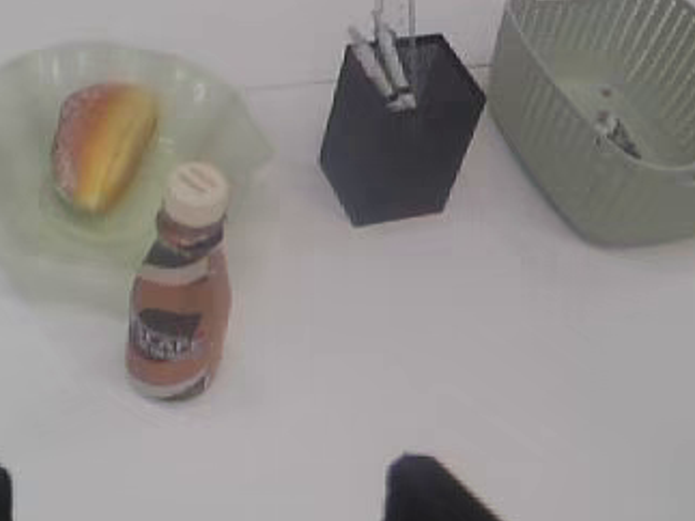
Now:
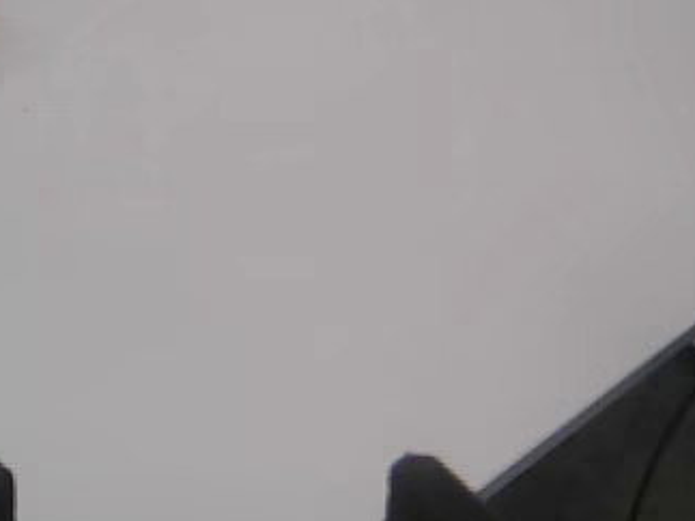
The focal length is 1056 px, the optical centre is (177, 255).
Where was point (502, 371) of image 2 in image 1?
out of view
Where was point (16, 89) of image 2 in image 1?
[228, 427]
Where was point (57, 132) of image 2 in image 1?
[247, 481]
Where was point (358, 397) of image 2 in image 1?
out of view
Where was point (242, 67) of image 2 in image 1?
hidden
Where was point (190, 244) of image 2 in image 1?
out of view
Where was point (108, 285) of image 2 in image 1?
out of view
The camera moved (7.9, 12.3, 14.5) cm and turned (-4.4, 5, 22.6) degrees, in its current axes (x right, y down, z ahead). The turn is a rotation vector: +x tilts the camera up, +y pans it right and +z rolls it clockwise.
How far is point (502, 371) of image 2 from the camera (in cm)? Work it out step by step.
Match in image 1: out of view, so can't triangulate
Estimated depth ~ 38.1 cm
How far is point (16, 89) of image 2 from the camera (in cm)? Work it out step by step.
Match in image 1: (228, 427)
Lens distortion: small
Corrected for the turn = (228, 427) rotated by (4.4, -5, -22.6) degrees = (184, 332)
Disparity in y = 332 - 89 = 243 px
Pixels from centre = 332 - 255 = 77 px
Depth = (focal length * move down - pixels from centre * move ahead) / disparity = (1056 * 12.3 - 77 * 14.5) / 243 = (12988.8 - 1116.5) / 243 = 11872.3 / 243 = 48.9 cm
